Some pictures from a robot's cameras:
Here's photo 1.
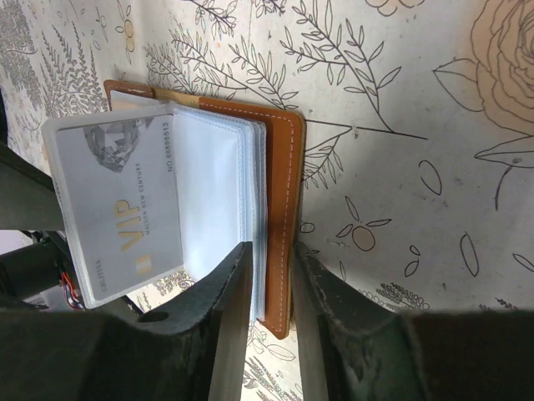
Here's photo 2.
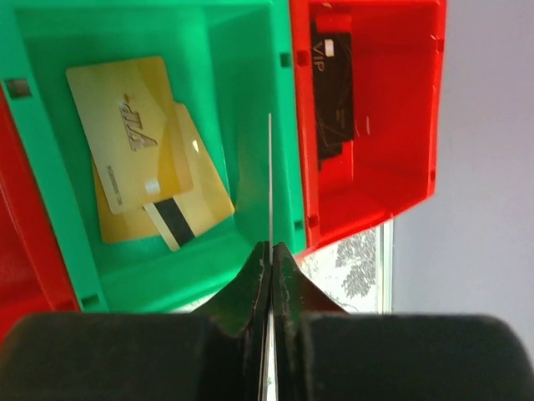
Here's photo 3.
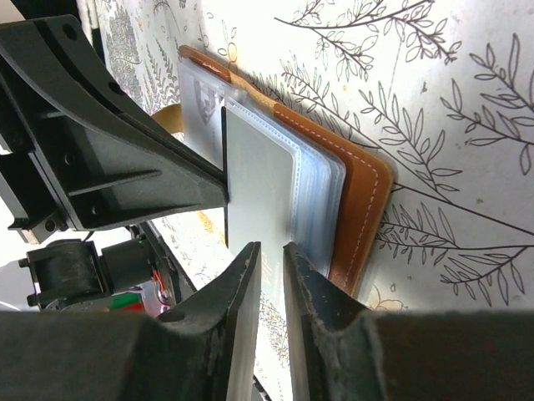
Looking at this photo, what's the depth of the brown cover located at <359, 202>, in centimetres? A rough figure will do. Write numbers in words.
Twelve centimetres.

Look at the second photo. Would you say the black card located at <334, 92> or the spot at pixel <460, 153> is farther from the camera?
The spot at pixel <460, 153>.

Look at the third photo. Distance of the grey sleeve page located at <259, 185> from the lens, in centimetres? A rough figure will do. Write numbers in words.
Sixteen centimetres.

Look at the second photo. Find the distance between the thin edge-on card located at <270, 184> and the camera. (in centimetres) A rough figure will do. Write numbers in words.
Twenty centimetres.

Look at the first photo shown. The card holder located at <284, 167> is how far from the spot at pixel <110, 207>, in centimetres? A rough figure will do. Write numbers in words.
Eight centimetres.

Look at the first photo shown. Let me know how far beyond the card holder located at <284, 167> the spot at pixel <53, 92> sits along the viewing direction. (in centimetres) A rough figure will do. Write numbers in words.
Nineteen centimetres.

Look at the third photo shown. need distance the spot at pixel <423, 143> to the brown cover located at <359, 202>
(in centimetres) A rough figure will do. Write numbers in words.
Three centimetres.

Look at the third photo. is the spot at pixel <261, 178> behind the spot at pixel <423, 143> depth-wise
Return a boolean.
True

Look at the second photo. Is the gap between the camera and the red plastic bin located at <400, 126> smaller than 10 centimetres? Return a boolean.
False

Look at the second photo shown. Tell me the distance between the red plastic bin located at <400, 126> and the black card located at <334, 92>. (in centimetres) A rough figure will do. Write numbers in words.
Six centimetres.

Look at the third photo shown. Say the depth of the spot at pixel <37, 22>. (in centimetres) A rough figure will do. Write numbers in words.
Seventeen centimetres.

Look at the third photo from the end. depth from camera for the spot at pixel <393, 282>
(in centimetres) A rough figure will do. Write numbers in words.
Twelve centimetres.

